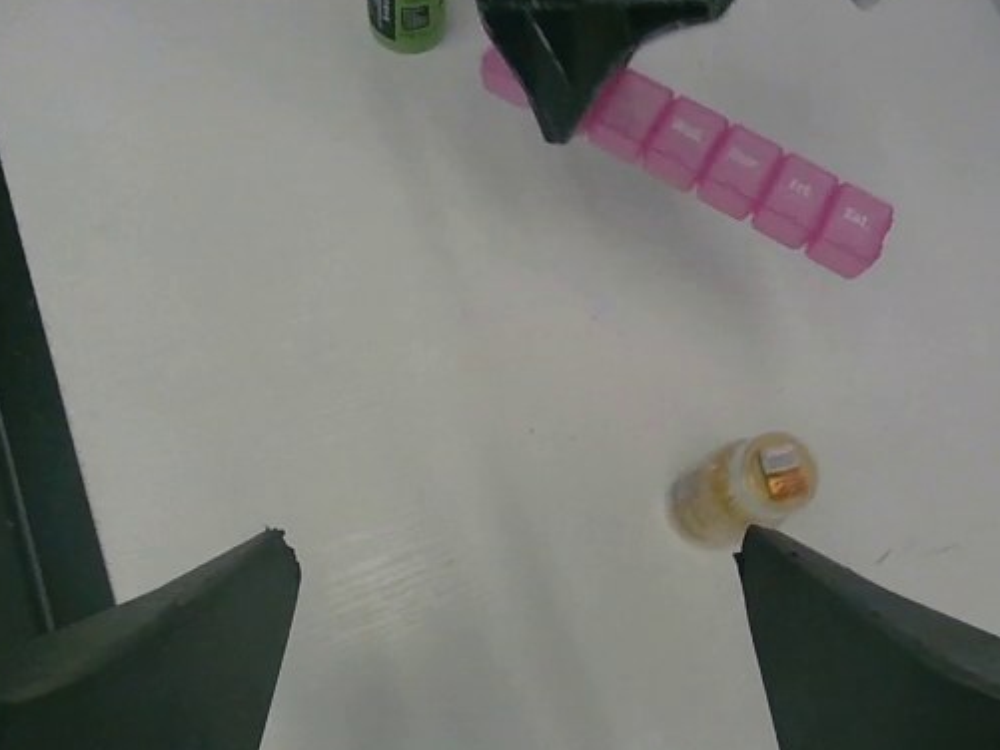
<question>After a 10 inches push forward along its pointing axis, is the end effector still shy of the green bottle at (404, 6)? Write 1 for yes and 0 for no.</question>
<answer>1</answer>
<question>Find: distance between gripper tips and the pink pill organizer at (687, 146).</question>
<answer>10.0 inches</answer>
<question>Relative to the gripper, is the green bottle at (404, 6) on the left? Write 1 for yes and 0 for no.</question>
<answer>1</answer>
